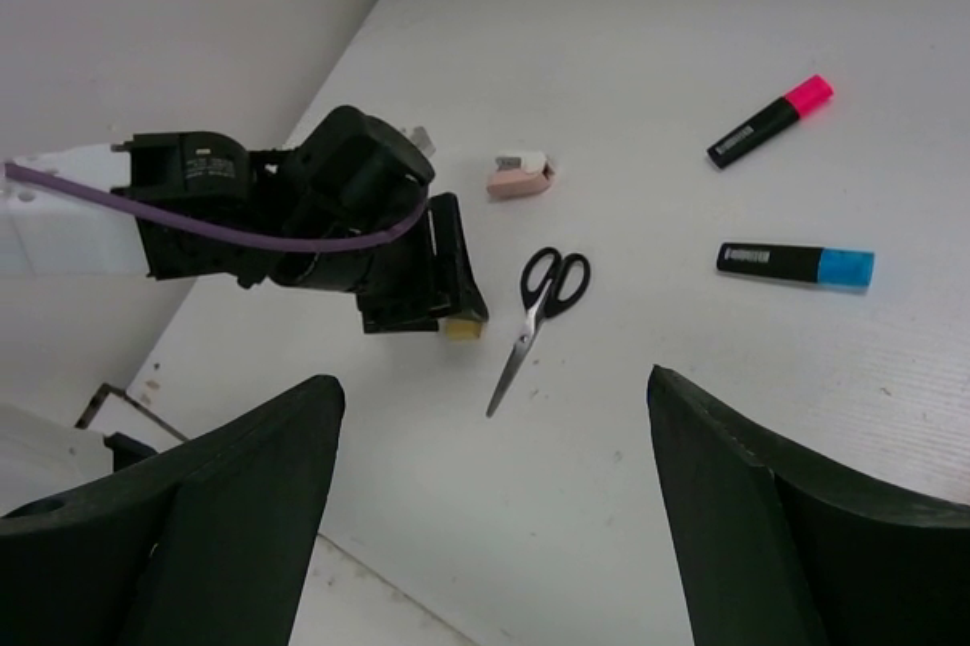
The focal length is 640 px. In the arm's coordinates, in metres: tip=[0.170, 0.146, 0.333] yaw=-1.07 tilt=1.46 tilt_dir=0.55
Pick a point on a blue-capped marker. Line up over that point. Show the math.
Blue-capped marker: at (775, 262)
Spot straight below the gripper: (740, 582)
Offset right in the image: about 0.068 m
Offset up in the image: about 0.206 m
Image right, in the arm's axes = (cos(yaw), sin(yaw)) = (cos(-1.07), sin(-1.07)) = (0.480, -0.877)
Image up, in the arm's axes = (-sin(yaw), cos(yaw)) = (0.877, 0.480)
Move = offset right * image right + offset up * image up = 0.068 * (0.480, -0.877) + 0.206 * (0.877, 0.480) = (0.213, 0.039) m
Target = tip + move = (0.170, 0.146) + (0.213, 0.039) = (0.383, 0.185) m
Length of the move = sqrt(0.213^2 + 0.039^2) = 0.217 m
Already lined up (within 0.02 m)? 0.217 >= 0.02, so no
